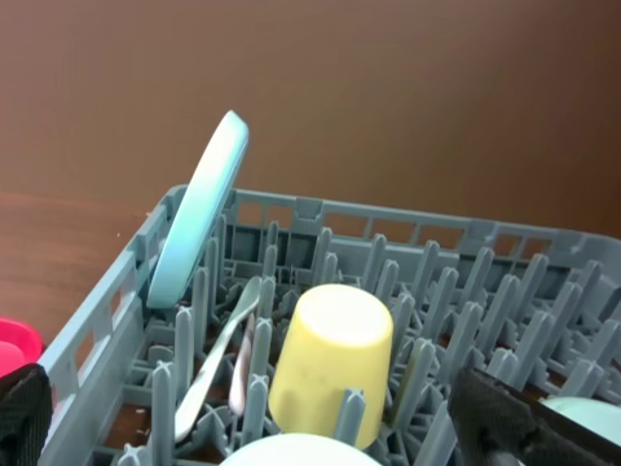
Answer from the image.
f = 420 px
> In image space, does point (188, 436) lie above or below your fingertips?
below
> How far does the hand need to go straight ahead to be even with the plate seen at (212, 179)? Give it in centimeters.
20.0
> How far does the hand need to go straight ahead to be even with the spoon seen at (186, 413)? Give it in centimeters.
12.3
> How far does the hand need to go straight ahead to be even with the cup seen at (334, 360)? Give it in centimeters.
10.7
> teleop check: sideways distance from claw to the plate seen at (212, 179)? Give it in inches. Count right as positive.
-1.1
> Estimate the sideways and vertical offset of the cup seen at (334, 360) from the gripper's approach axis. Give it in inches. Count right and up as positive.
+1.8, -3.4
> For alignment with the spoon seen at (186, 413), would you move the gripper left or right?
left
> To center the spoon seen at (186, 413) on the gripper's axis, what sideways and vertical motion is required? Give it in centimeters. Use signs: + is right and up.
-4.2, -14.6
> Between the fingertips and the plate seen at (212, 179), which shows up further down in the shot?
the fingertips
